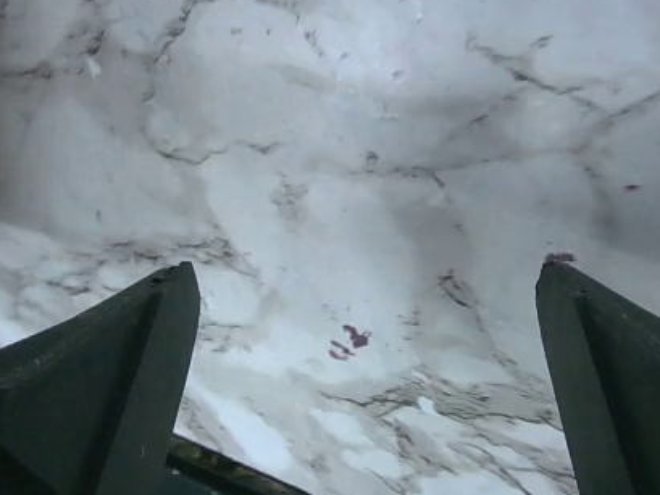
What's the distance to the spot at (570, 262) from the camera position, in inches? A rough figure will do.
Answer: 7 in
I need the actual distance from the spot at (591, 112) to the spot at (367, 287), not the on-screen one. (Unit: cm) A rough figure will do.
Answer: 9 cm
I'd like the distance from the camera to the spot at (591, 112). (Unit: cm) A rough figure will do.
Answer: 14 cm
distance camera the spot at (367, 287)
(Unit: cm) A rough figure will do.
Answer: 21 cm
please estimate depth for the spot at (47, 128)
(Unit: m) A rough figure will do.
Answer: 0.26 m
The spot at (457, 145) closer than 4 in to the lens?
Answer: no
